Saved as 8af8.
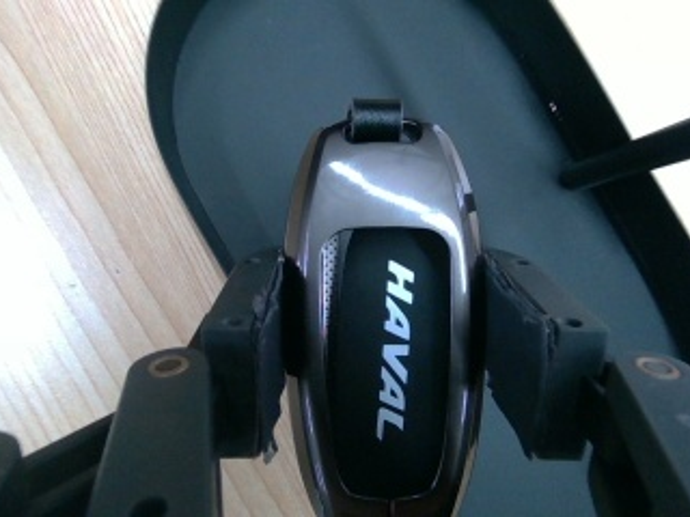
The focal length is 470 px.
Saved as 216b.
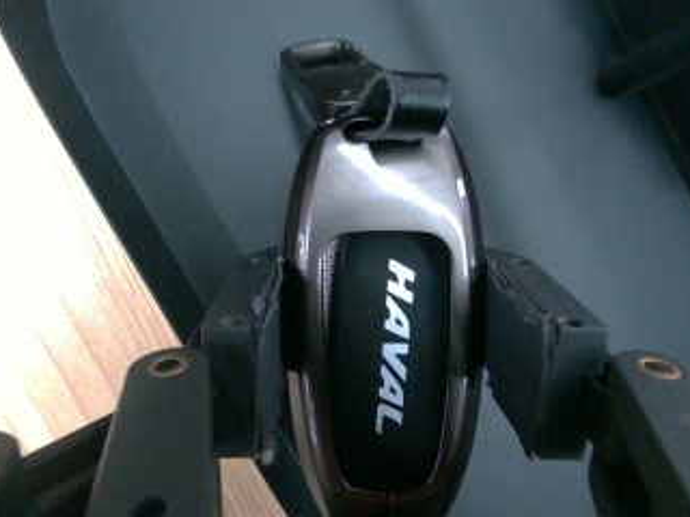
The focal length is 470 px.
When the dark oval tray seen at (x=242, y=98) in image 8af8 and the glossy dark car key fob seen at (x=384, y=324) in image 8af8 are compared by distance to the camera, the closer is the glossy dark car key fob.
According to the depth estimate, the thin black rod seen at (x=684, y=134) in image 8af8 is 13.4 centimetres from the camera.
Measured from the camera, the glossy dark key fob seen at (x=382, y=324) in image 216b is 8.5 centimetres away.
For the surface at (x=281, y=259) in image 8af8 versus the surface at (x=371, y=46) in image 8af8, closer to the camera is the surface at (x=281, y=259) in image 8af8.
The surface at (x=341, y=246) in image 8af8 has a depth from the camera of 8.7 centimetres.
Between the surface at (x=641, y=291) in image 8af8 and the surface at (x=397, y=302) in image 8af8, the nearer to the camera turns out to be the surface at (x=397, y=302) in image 8af8.
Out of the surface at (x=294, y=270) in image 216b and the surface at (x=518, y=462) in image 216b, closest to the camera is the surface at (x=294, y=270) in image 216b.
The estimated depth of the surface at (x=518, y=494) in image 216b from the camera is 14.5 centimetres.
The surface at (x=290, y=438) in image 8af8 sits 19.0 centimetres from the camera.
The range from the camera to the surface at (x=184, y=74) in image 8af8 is 19.2 centimetres.
